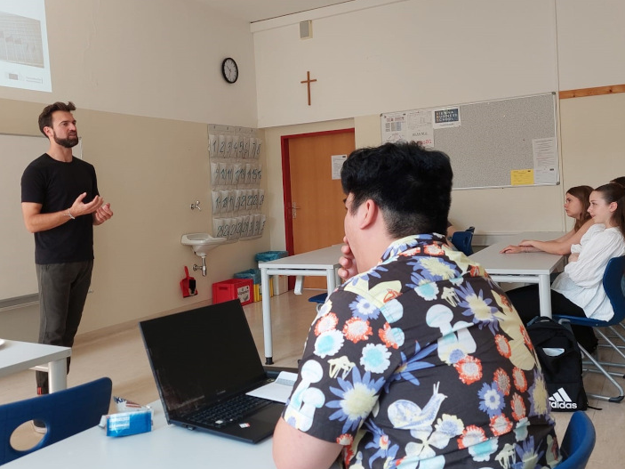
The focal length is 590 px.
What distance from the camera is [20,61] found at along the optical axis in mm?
4391

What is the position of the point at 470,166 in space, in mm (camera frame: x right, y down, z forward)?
(1666, -718, 6305)

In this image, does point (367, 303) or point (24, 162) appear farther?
point (24, 162)

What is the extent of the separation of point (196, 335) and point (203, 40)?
5.69 metres

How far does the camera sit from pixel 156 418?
1356 mm

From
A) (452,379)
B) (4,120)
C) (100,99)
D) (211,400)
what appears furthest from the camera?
(100,99)

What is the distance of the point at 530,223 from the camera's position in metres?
6.11

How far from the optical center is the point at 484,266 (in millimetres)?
3608

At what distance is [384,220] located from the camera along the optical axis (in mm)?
1170

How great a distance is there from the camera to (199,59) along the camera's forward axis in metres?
6.40

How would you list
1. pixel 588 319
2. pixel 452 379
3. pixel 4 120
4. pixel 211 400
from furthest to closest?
pixel 4 120, pixel 588 319, pixel 211 400, pixel 452 379

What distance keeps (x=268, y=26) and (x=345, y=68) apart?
120 centimetres

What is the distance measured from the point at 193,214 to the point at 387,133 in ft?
7.65

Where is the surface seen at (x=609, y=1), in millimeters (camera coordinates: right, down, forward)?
(2767, -2178, 5558)

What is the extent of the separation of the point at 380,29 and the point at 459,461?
6201 mm

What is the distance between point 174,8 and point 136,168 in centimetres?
181

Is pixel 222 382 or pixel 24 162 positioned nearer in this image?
pixel 222 382

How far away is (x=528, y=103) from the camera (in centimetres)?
596

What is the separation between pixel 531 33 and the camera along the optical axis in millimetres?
5888

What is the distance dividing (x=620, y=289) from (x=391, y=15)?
166 inches

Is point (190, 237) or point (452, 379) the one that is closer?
point (452, 379)

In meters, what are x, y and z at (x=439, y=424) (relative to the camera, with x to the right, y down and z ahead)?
(0.20, 0.30, 0.98)

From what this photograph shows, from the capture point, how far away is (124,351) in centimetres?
473
